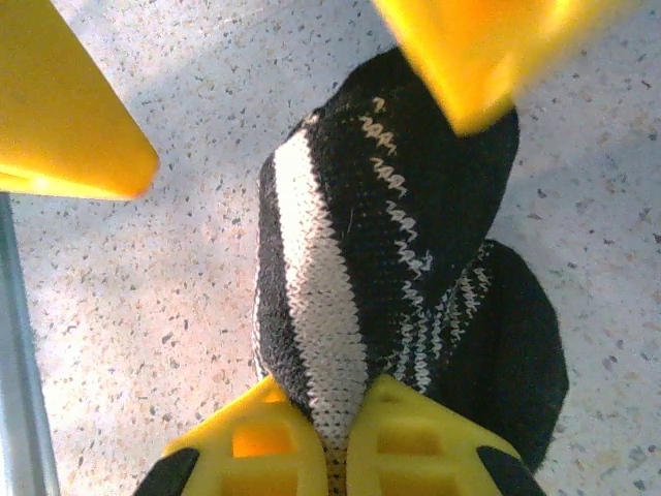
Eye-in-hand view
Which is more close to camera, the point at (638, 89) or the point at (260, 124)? The point at (638, 89).
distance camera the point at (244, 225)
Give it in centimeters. Around 16.2 centimeters.
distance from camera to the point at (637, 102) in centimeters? Around 11.8 centimeters.
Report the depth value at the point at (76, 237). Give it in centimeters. Around 20.0 centimeters.
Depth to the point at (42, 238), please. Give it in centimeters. Around 21.2 centimeters.
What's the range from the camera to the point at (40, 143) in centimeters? Around 8.9 centimeters.
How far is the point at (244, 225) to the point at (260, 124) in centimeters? Around 4.7 centimeters.
